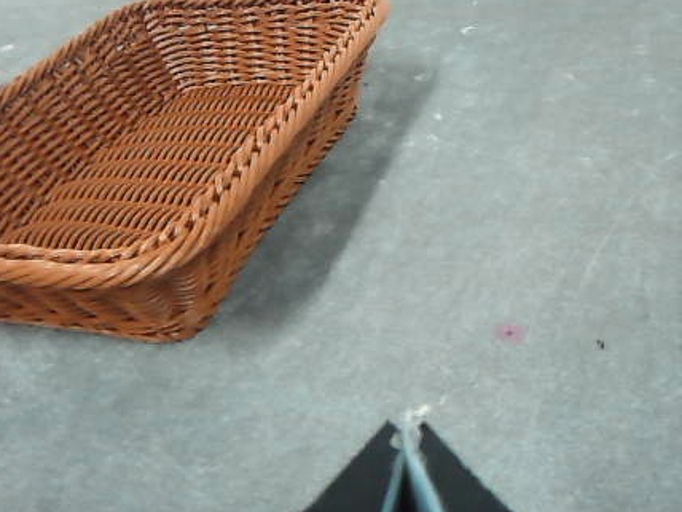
- lateral correction for the brown woven basket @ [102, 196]: left
